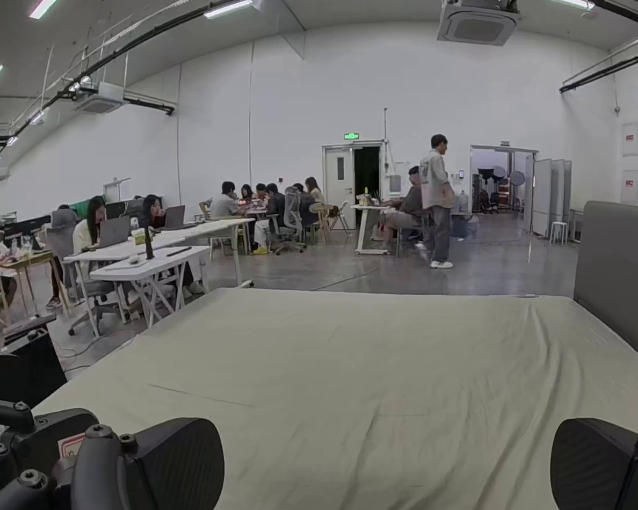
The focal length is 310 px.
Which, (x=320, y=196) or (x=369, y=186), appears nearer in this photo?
(x=320, y=196)

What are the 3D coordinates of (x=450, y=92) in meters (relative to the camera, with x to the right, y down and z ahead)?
(2.851, -3.850, 5.999)

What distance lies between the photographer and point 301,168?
24.305 ft

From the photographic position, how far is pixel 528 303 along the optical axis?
46.22 inches

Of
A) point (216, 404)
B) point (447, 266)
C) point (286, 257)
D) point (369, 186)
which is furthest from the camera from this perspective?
point (369, 186)

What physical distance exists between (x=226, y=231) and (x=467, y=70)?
256.44 inches

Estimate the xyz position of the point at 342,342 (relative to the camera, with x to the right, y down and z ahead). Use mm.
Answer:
(77, 303, 1035)

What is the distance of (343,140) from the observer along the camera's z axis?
22.875 feet

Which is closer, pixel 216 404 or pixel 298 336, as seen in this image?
pixel 216 404

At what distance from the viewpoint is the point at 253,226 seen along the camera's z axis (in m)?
5.510

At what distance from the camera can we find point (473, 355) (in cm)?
84.2

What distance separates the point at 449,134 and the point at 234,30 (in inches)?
234.53

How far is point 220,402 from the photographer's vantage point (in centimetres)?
74.9

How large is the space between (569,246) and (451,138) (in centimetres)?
355.3

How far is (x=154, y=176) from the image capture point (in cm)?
867.8

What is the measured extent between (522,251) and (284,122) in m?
6.163

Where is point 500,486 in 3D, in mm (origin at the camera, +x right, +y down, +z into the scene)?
(307, 425, 376)

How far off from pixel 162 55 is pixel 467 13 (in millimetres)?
7963

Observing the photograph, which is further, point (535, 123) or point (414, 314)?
point (535, 123)

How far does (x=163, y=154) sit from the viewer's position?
332.00 inches

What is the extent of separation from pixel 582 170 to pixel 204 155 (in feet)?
32.421

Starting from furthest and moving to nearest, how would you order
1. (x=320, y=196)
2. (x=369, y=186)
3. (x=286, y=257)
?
(x=369, y=186) > (x=320, y=196) > (x=286, y=257)

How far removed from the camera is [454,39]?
11.162ft
